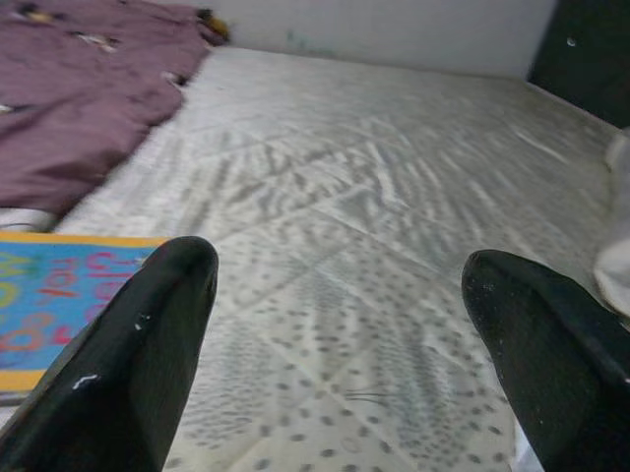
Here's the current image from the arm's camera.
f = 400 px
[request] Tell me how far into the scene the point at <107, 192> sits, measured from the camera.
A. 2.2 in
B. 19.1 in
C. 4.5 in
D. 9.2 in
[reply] B. 19.1 in
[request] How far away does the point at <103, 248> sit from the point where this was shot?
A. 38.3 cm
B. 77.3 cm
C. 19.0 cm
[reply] A. 38.3 cm
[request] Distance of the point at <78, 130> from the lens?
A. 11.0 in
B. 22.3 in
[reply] B. 22.3 in
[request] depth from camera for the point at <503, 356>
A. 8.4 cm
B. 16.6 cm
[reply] A. 8.4 cm
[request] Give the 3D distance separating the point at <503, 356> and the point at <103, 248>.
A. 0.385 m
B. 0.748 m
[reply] A. 0.385 m
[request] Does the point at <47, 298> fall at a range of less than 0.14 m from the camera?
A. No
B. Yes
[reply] A. No
